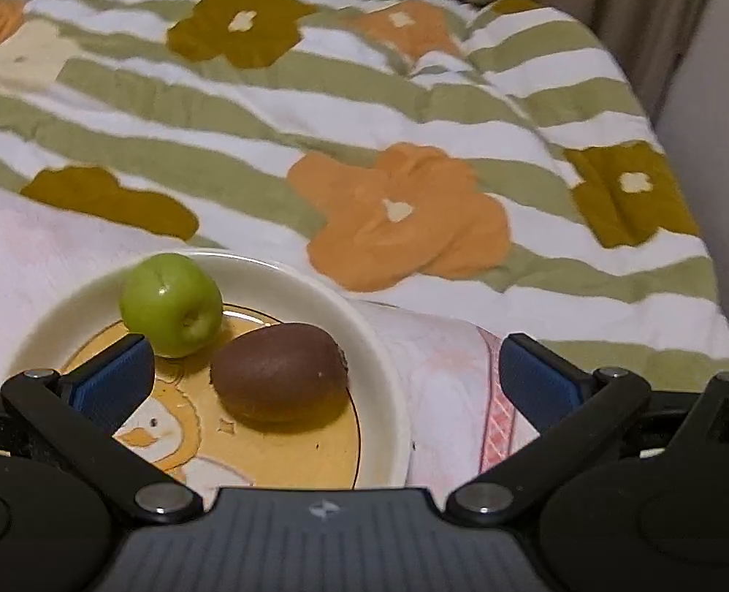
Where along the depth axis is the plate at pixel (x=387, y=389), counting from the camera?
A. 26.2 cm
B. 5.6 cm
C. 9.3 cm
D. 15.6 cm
A

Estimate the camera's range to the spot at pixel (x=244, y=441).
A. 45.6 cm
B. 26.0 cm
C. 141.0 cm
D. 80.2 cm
B

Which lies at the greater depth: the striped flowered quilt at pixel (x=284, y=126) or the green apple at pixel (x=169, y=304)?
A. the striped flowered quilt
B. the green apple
A

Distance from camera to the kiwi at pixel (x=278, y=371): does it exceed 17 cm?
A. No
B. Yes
B

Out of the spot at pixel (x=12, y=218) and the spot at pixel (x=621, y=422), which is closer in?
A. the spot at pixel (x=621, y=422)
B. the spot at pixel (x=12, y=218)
A

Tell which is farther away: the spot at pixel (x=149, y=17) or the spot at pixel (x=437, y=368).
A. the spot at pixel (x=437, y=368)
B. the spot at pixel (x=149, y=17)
B

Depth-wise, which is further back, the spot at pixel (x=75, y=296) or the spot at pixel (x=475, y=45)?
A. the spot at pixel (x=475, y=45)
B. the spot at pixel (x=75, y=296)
A

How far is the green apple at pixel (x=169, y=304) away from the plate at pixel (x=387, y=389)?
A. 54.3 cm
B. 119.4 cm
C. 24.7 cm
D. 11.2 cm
D

